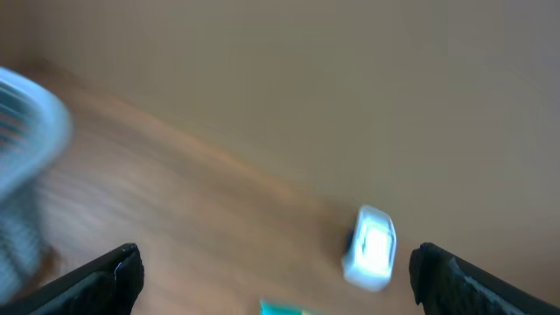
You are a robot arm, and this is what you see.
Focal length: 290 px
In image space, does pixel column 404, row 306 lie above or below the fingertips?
below
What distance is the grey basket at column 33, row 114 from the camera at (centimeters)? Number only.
26
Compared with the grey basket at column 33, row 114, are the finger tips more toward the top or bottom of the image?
bottom
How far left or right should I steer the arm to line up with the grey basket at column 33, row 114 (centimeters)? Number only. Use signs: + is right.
-23
